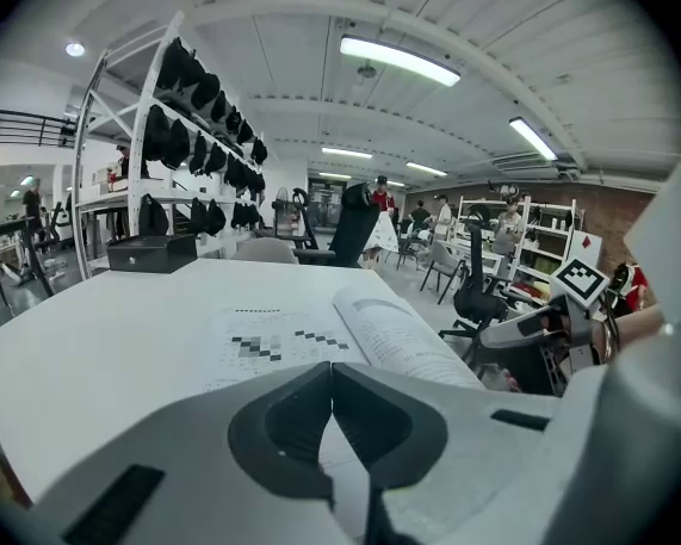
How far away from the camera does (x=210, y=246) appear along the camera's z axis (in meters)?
1.132

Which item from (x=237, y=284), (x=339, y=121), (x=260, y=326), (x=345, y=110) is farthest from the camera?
(x=339, y=121)

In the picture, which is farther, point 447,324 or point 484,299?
point 447,324

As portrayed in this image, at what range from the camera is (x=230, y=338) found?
0.590 feet

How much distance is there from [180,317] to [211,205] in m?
1.188

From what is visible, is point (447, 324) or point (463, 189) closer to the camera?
point (447, 324)

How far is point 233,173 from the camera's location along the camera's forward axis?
122.8 cm

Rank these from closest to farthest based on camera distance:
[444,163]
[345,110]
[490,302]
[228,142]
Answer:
[490,302]
[228,142]
[345,110]
[444,163]

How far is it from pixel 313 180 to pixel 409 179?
9.632ft

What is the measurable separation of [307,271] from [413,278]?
9.749 ft

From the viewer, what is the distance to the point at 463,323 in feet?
5.021

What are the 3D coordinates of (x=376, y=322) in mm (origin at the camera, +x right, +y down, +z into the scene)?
(44, 60, 212)

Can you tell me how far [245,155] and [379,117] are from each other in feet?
8.211

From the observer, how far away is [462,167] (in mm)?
3953

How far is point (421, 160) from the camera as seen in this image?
4.294 m

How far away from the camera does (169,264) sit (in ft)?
1.063

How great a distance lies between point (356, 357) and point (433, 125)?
160.31 inches

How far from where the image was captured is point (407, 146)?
365.7 cm

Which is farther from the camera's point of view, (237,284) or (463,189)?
(463,189)

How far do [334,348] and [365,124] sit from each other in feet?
13.653

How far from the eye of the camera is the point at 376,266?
3.214 meters

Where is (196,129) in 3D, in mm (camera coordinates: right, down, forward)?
(-817, -840, 687)

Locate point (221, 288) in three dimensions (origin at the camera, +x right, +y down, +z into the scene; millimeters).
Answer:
(-231, 30, 307)
